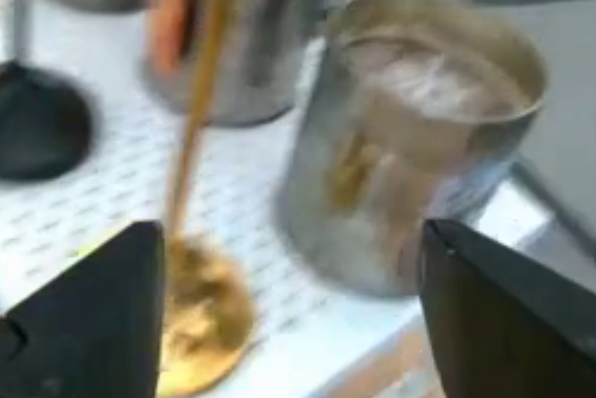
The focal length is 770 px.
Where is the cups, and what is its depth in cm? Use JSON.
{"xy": [408, 151], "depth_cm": 24.0}
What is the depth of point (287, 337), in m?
0.26
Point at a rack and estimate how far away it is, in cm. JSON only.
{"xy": [48, 246], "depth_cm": 27.3}
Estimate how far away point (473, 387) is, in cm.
8.8
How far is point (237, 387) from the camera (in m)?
0.24
